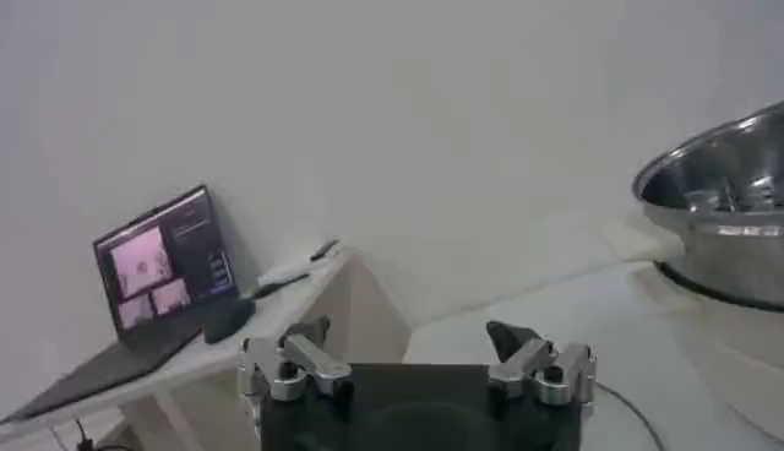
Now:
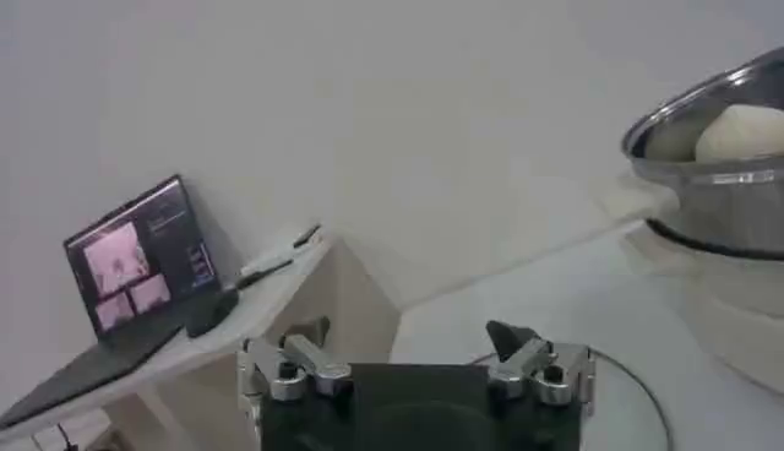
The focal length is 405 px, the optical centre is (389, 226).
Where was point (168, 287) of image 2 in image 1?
[188, 292]
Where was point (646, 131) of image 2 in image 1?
[657, 174]
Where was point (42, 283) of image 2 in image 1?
[69, 280]
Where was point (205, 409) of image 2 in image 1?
[214, 414]
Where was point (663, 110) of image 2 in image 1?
[674, 153]
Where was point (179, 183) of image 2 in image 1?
[205, 192]
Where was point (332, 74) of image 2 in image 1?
[357, 97]
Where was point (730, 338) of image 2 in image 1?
[735, 383]
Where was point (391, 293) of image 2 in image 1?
[402, 311]
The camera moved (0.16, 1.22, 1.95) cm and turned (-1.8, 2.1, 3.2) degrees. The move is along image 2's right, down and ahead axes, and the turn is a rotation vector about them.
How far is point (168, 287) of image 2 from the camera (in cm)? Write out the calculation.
In image 1: (188, 292)
Lens distortion: small
Corrected for the turn = (188, 292) rotated by (1.8, -2.1, -3.2) degrees = (174, 292)
Shift in x = 174 − 168 = 6 px, too small to triangulate
Depth by eye ≈ 86.0 cm
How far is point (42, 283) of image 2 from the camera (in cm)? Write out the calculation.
In image 1: (69, 280)
Lens distortion: small
Corrected for the turn = (69, 280) rotated by (1.8, -2.1, -3.2) degrees = (49, 287)
Shift in x = 49 − 42 = 7 px, too small to triangulate
Depth by eye ≈ 101.2 cm
